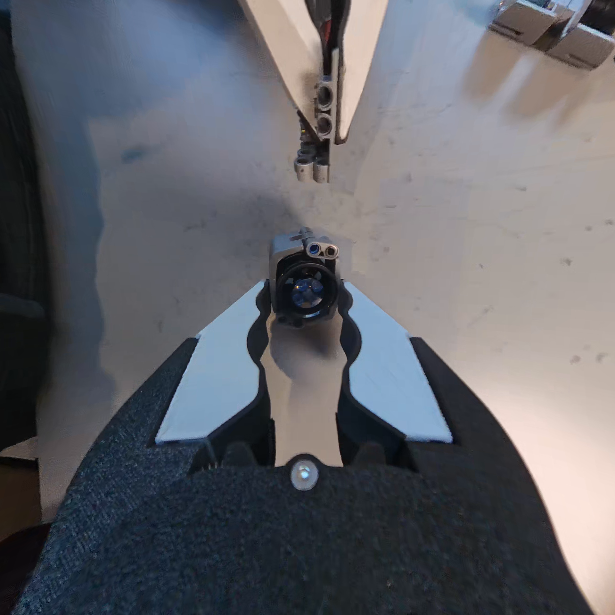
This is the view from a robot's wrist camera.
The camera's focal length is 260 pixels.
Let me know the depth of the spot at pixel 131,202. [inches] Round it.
7
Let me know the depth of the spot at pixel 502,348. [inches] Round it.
6
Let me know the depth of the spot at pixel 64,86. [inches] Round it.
7
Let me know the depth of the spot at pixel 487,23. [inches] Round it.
5
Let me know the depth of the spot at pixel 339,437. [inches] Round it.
7
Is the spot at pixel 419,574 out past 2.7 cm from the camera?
Yep.
